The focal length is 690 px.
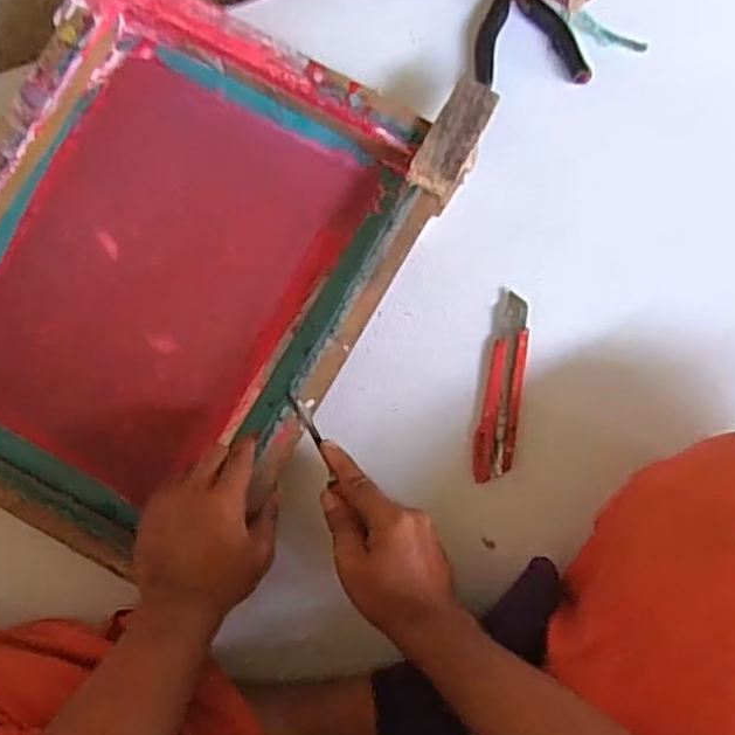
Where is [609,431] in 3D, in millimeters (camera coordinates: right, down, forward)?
(196, 57, 622)

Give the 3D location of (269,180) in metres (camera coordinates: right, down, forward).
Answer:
(-0.090, -0.162, 0.618)

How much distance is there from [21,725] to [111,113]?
0.498 m

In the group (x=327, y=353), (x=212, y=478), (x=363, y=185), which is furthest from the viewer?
(x=363, y=185)

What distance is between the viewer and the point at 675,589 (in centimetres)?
47.8

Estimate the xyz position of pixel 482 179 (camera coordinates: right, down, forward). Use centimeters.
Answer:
(9.3, -16.0, 64.6)

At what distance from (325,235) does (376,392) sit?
0.143 metres

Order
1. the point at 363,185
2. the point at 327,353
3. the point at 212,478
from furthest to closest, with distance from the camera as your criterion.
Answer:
the point at 363,185, the point at 327,353, the point at 212,478

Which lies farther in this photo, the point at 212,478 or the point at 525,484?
the point at 525,484

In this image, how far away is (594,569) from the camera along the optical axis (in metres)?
0.527

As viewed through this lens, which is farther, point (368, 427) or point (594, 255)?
point (594, 255)

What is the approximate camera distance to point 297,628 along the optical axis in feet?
1.734

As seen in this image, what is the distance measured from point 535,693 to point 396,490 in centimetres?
19.5

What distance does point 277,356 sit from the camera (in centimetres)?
60.0

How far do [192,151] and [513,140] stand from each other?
0.923 feet

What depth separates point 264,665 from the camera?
1.670ft

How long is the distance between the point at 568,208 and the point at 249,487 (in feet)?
1.246

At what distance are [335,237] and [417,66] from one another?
0.166 m

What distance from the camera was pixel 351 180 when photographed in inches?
24.62

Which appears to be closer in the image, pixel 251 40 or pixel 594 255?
pixel 251 40

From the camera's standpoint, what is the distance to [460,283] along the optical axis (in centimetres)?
63.6

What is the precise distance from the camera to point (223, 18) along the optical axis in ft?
1.971

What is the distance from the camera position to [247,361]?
1.969 ft
